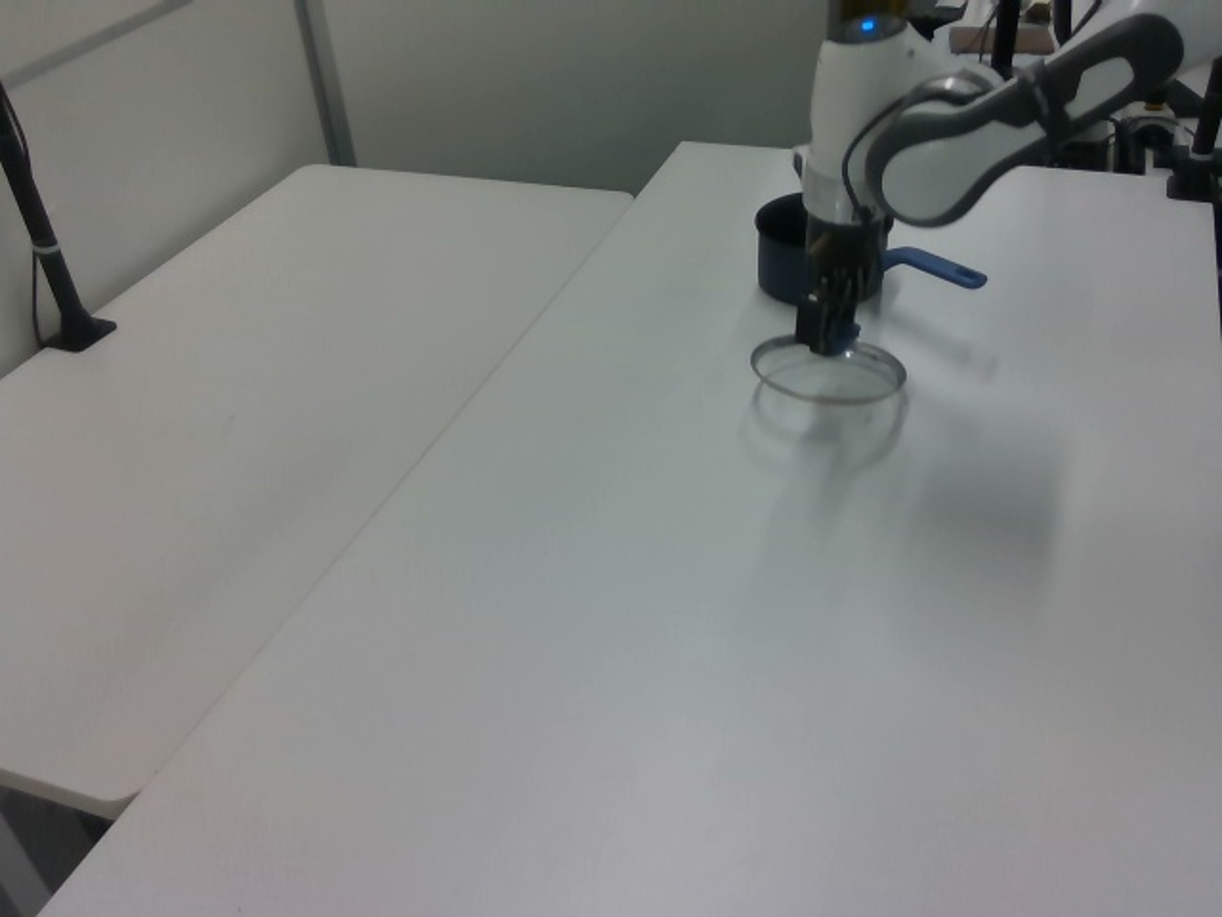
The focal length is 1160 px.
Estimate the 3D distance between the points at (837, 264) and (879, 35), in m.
0.23
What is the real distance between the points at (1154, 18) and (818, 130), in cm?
30.6
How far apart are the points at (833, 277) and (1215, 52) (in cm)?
39.4
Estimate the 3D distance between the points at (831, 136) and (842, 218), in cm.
8.4
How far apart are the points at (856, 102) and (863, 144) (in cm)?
4.3
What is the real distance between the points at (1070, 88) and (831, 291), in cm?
33.4
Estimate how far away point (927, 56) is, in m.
1.02
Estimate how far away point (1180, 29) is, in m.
0.86
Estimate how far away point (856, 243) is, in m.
1.14
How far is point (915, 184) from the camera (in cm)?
96.9
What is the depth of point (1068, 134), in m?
0.92
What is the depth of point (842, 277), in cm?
119.1
